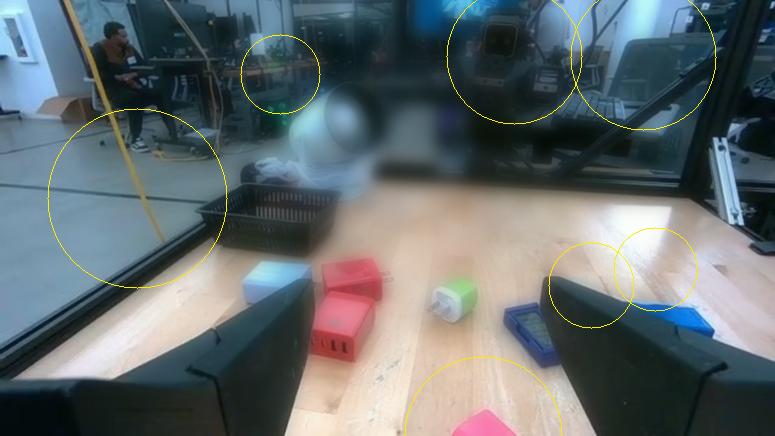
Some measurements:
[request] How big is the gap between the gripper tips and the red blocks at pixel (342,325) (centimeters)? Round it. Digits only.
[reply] 23
